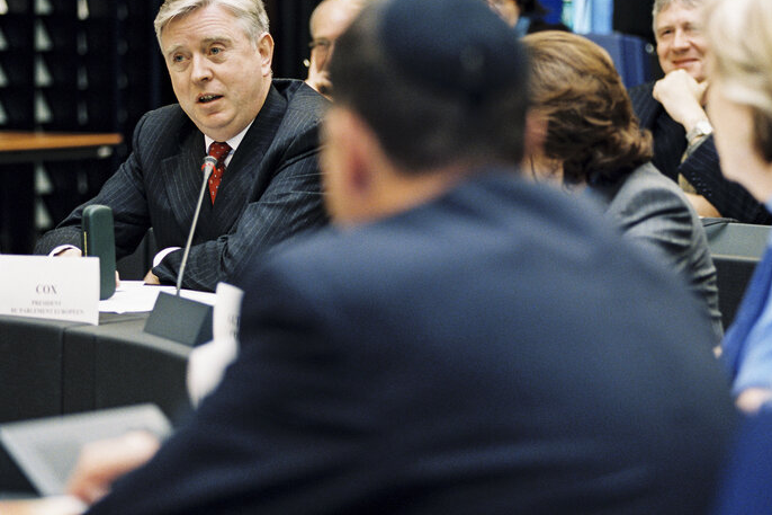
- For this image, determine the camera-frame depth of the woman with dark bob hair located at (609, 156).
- 3.034 meters
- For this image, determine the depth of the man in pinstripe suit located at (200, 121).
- 3.678 meters
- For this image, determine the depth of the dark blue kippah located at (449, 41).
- 1.857 meters
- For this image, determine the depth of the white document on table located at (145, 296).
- 3.354 meters
